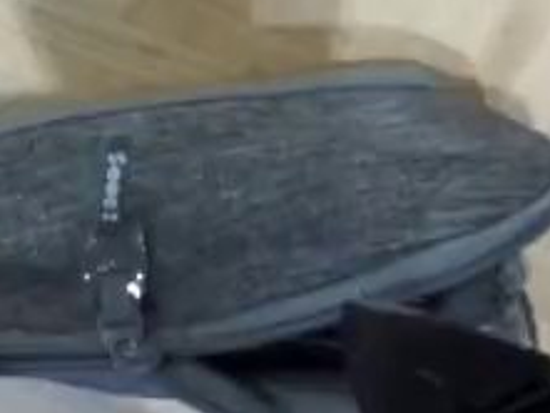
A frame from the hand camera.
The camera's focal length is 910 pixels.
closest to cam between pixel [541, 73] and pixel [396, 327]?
pixel [396, 327]

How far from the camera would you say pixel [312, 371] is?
approx. 10.2 inches

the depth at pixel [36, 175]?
approx. 9.9 inches

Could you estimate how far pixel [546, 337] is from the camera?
approx. 13.6 inches

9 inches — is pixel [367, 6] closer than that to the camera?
no

